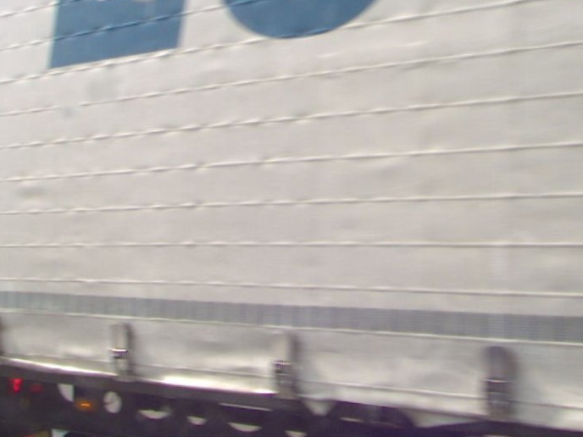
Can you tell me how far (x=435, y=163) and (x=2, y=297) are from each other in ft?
4.58

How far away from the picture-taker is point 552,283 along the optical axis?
1.64 metres

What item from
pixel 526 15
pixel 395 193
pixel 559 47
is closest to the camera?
pixel 559 47

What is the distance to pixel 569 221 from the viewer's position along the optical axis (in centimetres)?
162

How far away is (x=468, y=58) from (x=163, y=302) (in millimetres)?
961

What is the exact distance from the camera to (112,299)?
2.33 metres

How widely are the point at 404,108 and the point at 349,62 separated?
0.18m

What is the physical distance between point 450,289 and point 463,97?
0.42 meters

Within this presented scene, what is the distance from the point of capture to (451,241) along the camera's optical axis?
5.88 ft

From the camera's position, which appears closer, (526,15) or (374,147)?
(526,15)

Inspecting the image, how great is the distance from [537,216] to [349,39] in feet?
2.09

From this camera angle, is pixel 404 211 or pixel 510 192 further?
pixel 404 211

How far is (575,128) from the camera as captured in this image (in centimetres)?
163

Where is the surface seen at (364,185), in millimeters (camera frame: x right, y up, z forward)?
(174, 75, 1974)

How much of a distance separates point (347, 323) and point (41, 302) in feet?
3.30

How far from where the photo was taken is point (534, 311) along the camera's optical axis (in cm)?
159

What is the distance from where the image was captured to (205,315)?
6.86ft

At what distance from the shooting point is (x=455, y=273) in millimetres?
1779

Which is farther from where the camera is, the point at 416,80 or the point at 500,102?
the point at 416,80

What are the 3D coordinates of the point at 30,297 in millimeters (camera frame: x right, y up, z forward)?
(-762, -224, 2447)

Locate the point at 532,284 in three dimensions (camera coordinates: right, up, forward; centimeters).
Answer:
(52, -14, 177)

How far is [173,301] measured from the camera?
7.03 feet

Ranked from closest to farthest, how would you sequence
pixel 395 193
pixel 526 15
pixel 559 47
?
pixel 559 47 → pixel 526 15 → pixel 395 193
